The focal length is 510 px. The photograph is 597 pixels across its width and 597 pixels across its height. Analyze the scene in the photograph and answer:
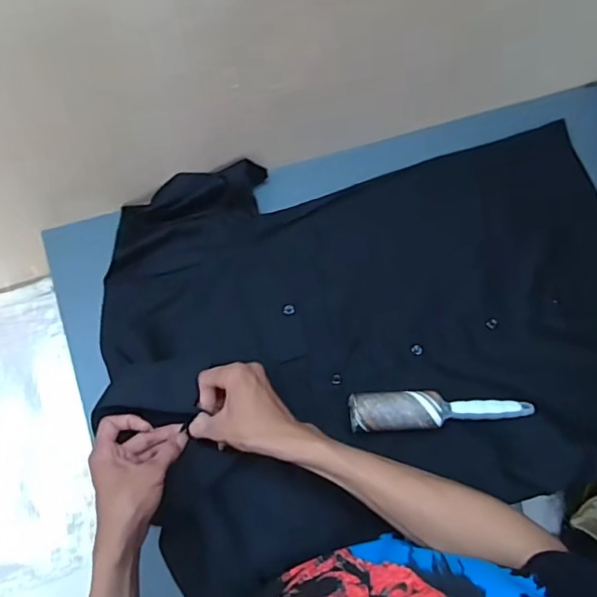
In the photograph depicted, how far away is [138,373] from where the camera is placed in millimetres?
613

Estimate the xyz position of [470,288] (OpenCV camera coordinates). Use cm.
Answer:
(23.2, -1.3, 68.6)

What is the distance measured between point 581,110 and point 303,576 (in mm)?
722

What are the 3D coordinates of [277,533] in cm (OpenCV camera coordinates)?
(-2.4, 26.9, 56.4)

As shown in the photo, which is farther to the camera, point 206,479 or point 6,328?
point 6,328

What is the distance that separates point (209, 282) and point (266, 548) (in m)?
0.333

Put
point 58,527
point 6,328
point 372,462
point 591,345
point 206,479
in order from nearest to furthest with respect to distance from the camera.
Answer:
point 372,462
point 206,479
point 591,345
point 58,527
point 6,328

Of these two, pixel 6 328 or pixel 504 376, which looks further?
pixel 6 328

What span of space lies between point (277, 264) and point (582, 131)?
0.473 m

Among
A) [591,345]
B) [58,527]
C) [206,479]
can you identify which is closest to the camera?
[206,479]

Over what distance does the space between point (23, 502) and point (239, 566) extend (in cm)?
38.0

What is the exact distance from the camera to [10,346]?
803mm

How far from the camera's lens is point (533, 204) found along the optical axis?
0.731 meters

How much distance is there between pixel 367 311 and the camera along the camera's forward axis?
26.44 inches

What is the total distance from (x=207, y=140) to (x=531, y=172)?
446 mm

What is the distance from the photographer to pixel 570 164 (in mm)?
738

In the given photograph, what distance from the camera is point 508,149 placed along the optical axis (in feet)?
2.426

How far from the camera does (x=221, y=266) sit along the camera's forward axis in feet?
2.224

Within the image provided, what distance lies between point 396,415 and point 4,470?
586mm

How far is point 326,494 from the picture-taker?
0.564 metres

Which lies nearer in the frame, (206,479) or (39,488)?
(206,479)

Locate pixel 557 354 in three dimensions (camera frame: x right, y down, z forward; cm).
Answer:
(33.4, 7.2, 64.4)

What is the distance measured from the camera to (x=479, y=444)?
60.5 centimetres
